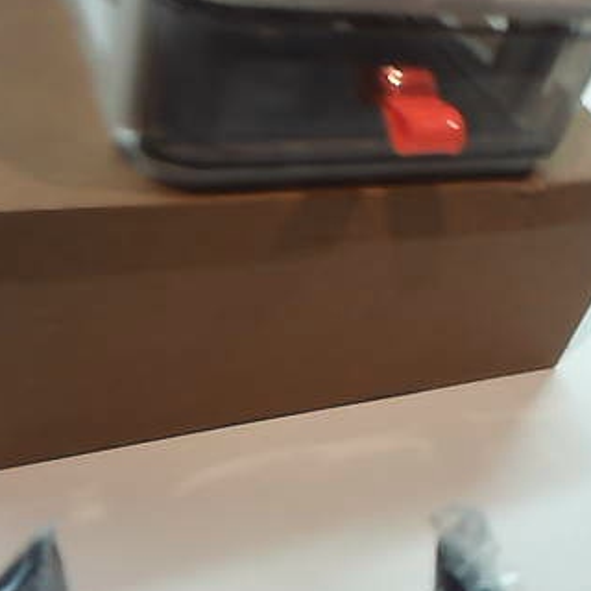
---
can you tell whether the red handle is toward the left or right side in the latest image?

right

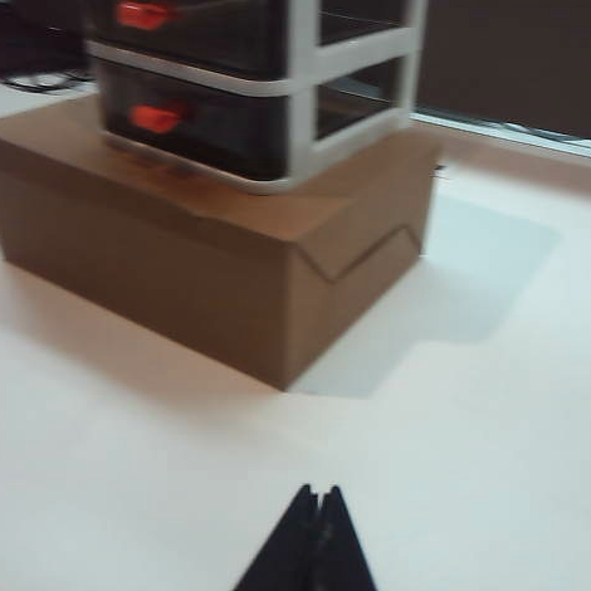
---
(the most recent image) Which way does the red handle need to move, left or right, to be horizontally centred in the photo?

right

